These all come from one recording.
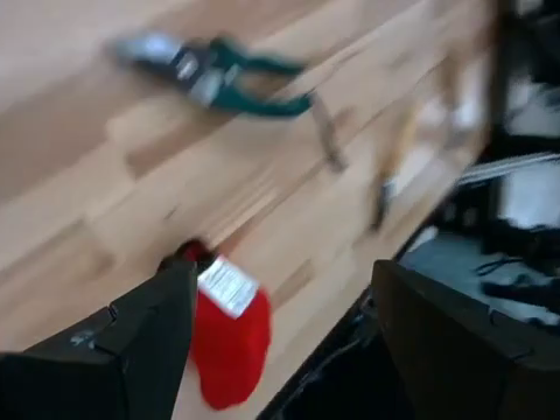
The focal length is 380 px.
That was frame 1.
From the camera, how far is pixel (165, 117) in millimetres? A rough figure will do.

253 millimeters.

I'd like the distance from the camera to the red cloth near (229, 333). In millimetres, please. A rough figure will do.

278 millimeters.

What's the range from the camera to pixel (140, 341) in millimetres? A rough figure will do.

64 millimeters.

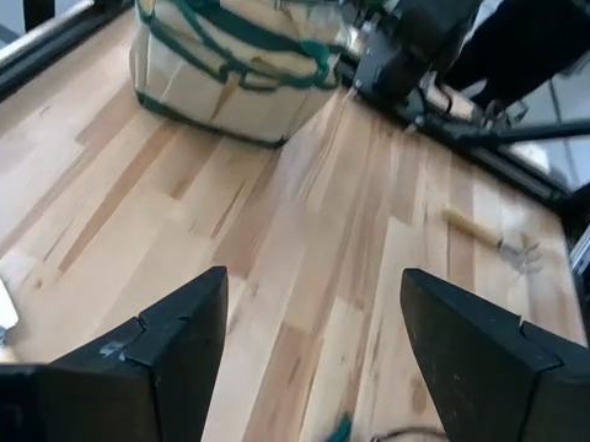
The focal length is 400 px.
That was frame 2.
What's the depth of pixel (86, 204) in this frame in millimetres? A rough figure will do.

341 millimeters.

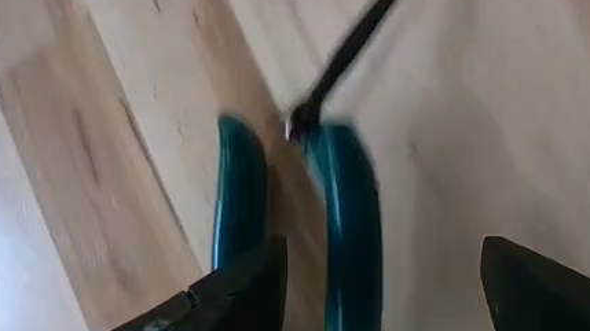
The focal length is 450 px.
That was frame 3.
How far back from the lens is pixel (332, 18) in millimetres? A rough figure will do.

138 millimeters.

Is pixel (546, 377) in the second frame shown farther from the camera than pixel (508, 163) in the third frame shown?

No.

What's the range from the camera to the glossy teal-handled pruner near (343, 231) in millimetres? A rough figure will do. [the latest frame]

112 millimeters.

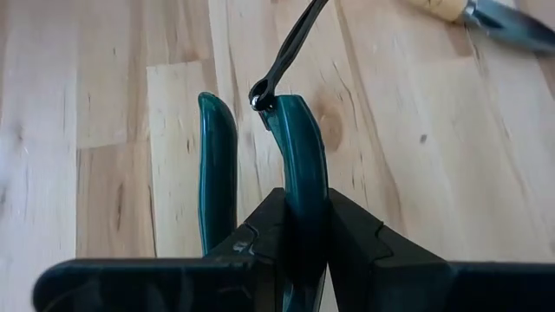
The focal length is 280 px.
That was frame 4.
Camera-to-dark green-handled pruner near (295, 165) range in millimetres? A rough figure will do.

87 millimeters.

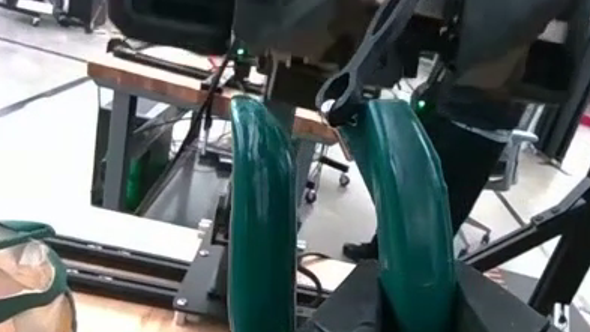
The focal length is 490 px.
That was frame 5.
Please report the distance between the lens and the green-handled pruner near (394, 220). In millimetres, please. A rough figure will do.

87 millimeters.

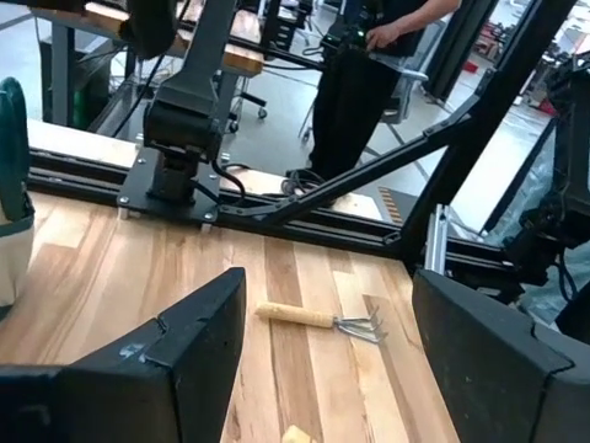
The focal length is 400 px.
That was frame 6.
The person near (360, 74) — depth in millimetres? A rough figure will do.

1687 millimeters.

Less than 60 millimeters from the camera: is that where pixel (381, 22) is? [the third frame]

No.

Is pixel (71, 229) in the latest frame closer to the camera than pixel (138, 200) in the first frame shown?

No.

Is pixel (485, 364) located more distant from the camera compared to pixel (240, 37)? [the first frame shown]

No.

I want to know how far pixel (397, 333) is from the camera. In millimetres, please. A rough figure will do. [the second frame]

414 millimeters.

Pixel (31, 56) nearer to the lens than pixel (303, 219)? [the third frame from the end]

No.

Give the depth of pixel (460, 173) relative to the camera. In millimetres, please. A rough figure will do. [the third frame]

124 millimeters.

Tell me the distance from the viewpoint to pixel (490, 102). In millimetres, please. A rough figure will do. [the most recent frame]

493 millimeters.

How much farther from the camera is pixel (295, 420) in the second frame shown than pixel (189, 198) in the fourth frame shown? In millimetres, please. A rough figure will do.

157 millimeters.

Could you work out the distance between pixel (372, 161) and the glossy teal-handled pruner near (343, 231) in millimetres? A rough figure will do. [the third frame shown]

28 millimeters.

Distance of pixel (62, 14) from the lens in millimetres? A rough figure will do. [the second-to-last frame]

5498 millimeters.

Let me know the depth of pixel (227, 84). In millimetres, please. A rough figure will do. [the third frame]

146 millimeters.

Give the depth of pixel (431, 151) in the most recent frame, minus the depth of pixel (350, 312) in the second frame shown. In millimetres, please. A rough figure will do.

130 millimeters.

